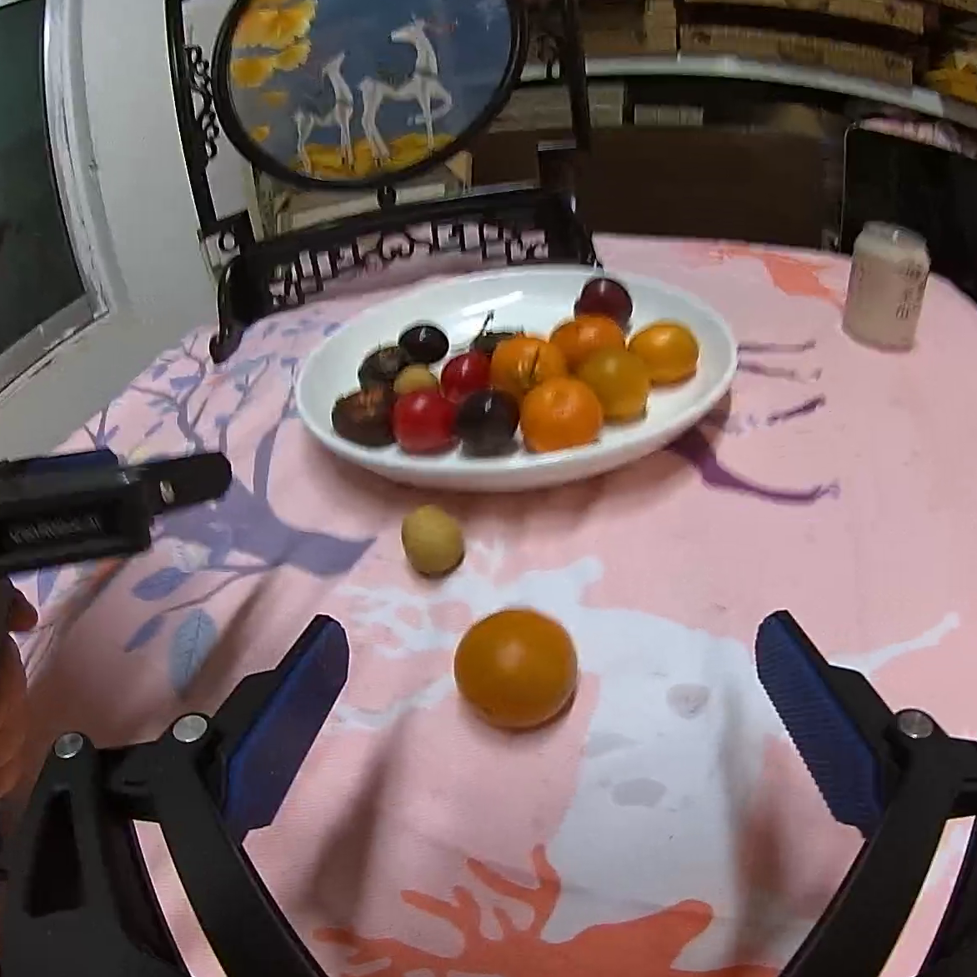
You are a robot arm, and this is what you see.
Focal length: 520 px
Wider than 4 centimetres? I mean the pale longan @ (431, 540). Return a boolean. false
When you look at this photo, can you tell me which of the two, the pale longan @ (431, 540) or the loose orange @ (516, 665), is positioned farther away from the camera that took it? I'd go with the pale longan.
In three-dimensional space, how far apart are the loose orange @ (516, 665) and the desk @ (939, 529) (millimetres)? approx 196 millimetres
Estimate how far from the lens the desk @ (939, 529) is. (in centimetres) Close to 18.8 centimetres.
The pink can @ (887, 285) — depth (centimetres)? About 30.4 centimetres.
